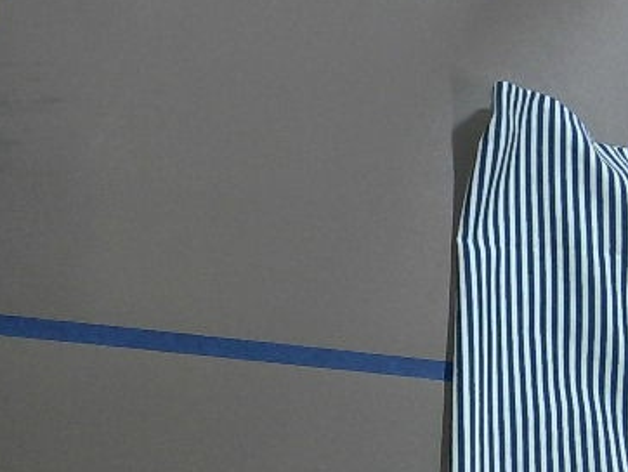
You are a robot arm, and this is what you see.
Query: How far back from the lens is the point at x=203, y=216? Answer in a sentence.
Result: From the lens, the point at x=203, y=216 is about 415 mm away.
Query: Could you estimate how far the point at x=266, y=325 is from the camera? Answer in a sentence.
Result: The distance from the camera to the point at x=266, y=325 is 403 mm.
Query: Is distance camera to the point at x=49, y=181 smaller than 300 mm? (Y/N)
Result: N.
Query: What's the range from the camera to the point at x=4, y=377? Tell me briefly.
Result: The point at x=4, y=377 is at a depth of 376 mm.
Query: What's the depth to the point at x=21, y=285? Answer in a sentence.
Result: By my estimate, the point at x=21, y=285 is 390 mm from the camera.
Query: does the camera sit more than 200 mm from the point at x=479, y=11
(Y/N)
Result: Y.
